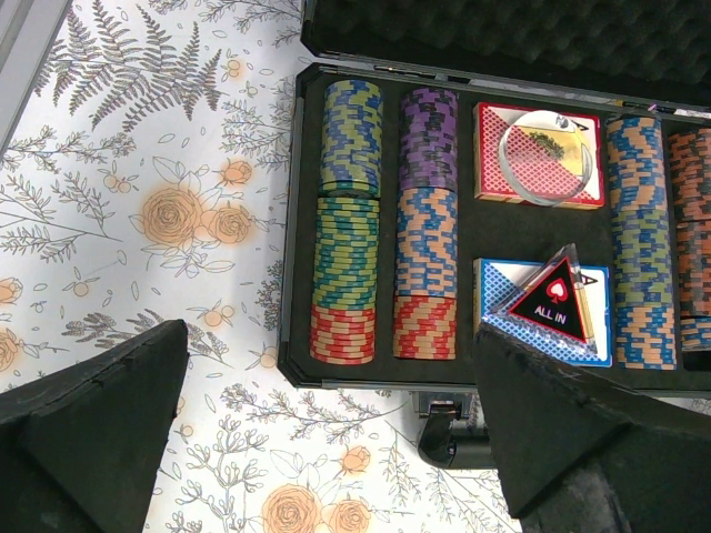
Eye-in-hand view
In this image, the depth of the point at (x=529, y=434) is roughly 106 mm.
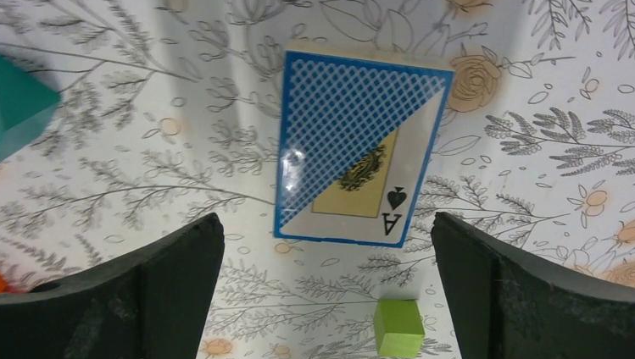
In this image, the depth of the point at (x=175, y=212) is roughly 199 mm.
